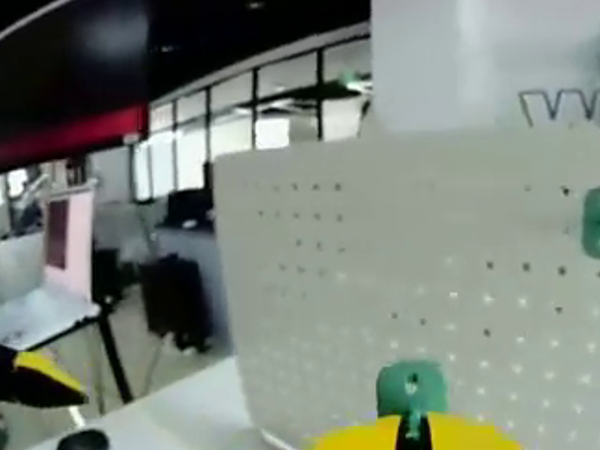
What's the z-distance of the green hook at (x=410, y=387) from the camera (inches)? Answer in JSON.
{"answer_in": 4.8}
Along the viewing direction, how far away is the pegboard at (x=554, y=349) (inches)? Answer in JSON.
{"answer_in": 8.4}
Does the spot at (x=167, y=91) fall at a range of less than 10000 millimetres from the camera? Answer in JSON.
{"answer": true}
